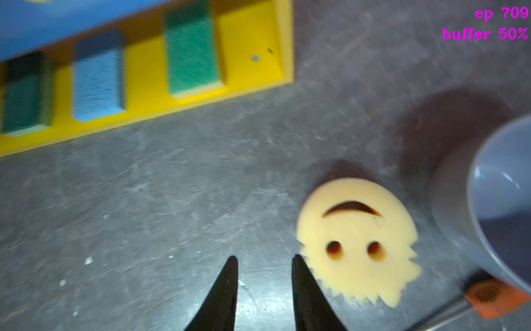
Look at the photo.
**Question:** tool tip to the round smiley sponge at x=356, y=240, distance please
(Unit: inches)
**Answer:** 4.5 inches.

